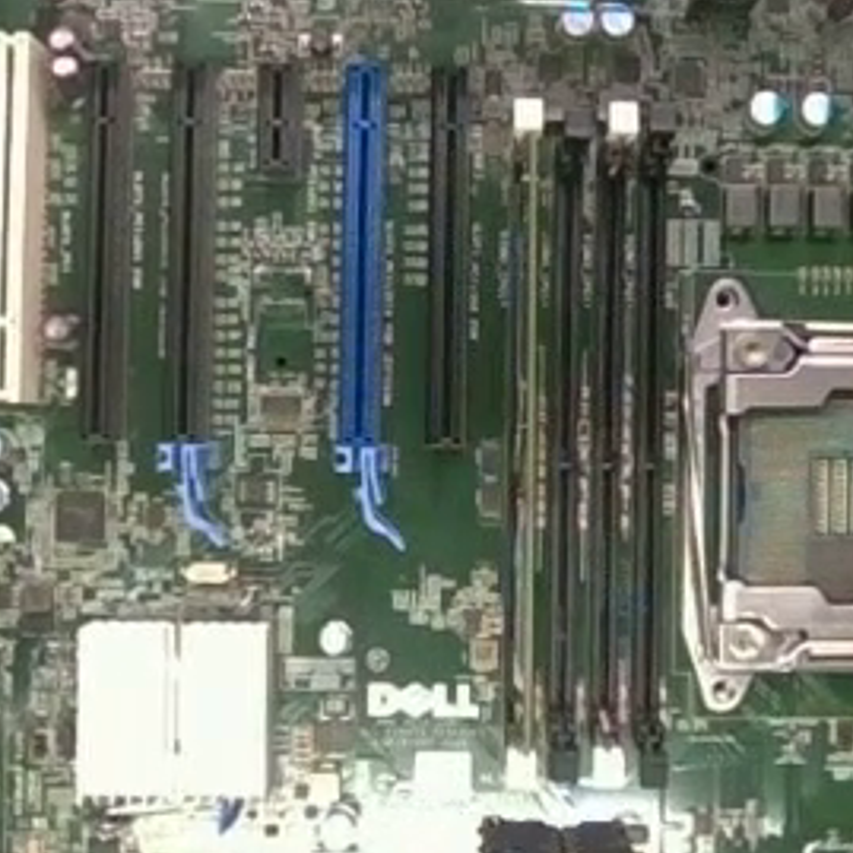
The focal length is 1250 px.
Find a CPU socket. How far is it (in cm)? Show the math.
Pixel: (851, 550)
Edge pixels: (848, 325), (848, 670)
Size in the image = 670 - 325 = 345 px
Real size ≈ 8.4 cm
Distance = focal length × real size / size in the image = 1250 × 8.4 / 345 = 30.4 cm
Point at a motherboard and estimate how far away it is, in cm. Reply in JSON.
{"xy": [546, 353], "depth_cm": 30.7}
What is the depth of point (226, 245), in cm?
30.6
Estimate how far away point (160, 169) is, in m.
0.31
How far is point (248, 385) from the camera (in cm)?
30.6
